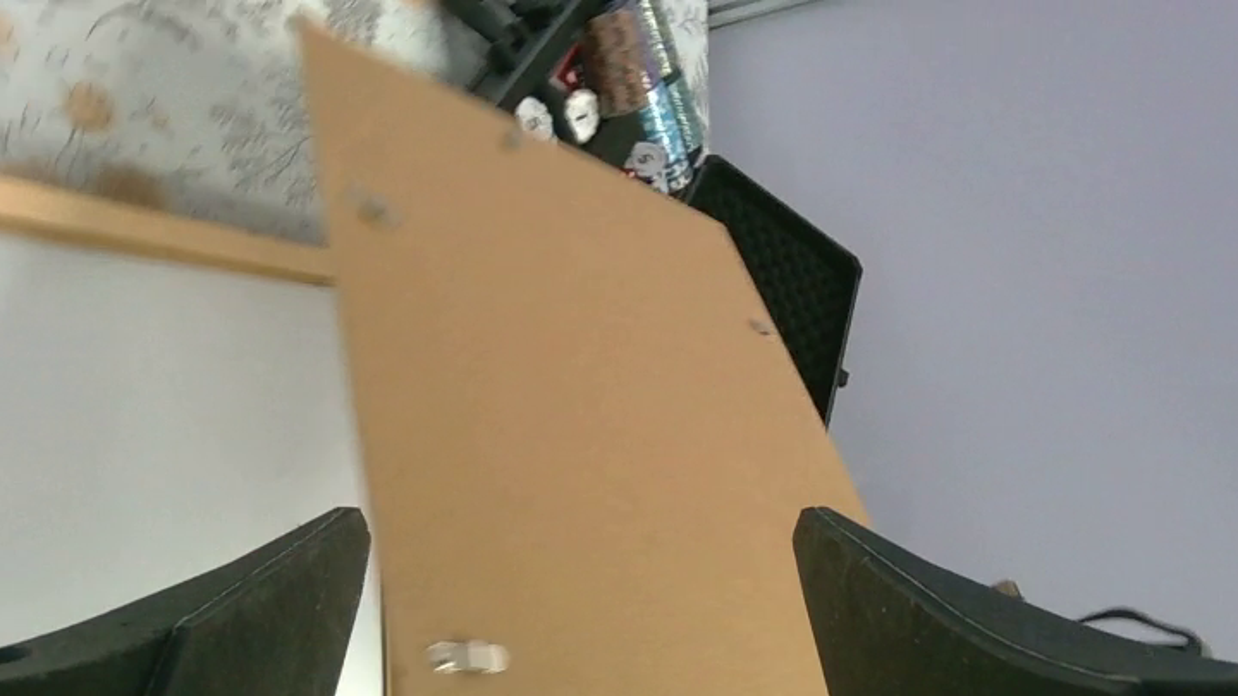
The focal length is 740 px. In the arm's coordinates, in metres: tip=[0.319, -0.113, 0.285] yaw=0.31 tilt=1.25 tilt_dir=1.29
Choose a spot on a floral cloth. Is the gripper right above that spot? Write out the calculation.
Floral cloth: pixel (117, 98)
Spot straight below the gripper: (1, 477)
Offset right in the picture ≈ 0.037 m
Offset up in the picture ≈ 0.167 m
Picture right, in the arm's axes = (cos(yaw), sin(yaw)) = (cos(0.31), sin(0.31)) = (0.952, 0.305)
Picture up, in the arm's axes = (-sin(yaw), cos(yaw)) = (-0.305, 0.952)
Move = offset right × picture right + offset up × picture up = 0.037 × (0.952, 0.305) + 0.167 × (-0.305, 0.952) = (-0.016, 0.170) m
Goal = tip + move = (0.319, -0.113) + (-0.016, 0.170) = (0.303, 0.057) m
Distance to move = √((-0.016)² + 0.170²) = 0.171 m
Lined up (within 0.02 m)? 0.171 ≥ 0.02, so no
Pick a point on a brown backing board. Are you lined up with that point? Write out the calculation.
Brown backing board: pixel (599, 454)
Spot straight below the gripper: (1, 477)
Offset right in the picture ≈ 0.118 m
Offset up in the picture ≈ 0.012 m
Picture right, in the arm's axes = (cos(yaw), sin(yaw)) = (cos(0.31), sin(0.31)) = (0.952, 0.305)
Picture up, in the arm's axes = (-sin(yaw), cos(yaw)) = (-0.305, 0.952)
Move = offset right × picture right + offset up × picture up = 0.118 × (0.952, 0.305) + 0.012 × (-0.305, 0.952) = (0.109, 0.047) m
Goal = tip + move = (0.319, -0.113) + (0.109, 0.047) = (0.428, -0.066) m
Distance to move = √(0.109² + 0.047²) = 0.119 m
Lined up (within 0.02 m)? 0.119 ≥ 0.02, so no
